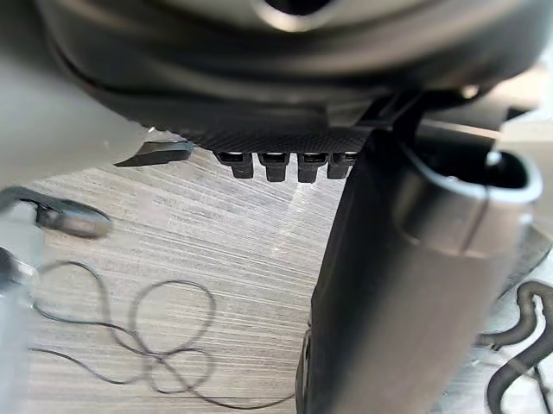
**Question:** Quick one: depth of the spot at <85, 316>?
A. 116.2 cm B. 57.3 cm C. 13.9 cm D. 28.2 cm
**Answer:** B

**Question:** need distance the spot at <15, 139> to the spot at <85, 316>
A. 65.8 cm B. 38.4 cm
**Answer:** A

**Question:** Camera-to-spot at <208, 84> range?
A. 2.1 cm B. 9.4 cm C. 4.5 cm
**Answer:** C

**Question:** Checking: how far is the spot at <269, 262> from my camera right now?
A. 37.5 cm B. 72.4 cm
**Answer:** B

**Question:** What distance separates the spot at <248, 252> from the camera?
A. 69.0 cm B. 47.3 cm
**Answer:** A

